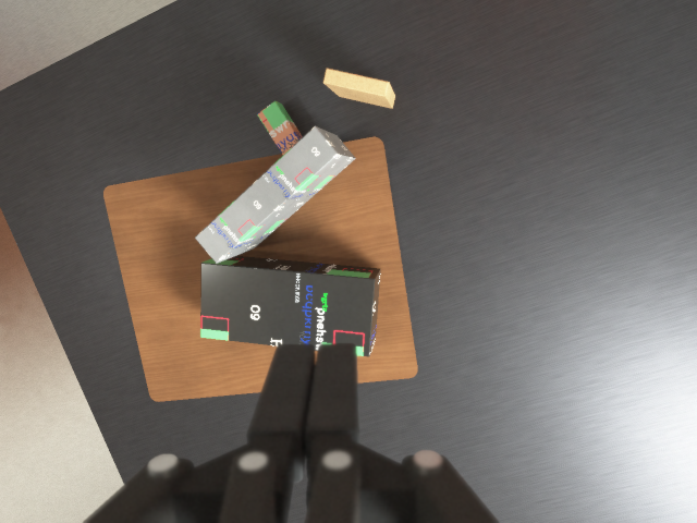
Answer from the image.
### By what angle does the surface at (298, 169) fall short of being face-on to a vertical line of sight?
0°.

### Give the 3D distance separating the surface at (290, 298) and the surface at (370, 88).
19.3 cm.

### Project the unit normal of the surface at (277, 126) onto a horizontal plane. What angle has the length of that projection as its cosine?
90°.

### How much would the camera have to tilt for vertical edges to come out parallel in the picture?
77°.

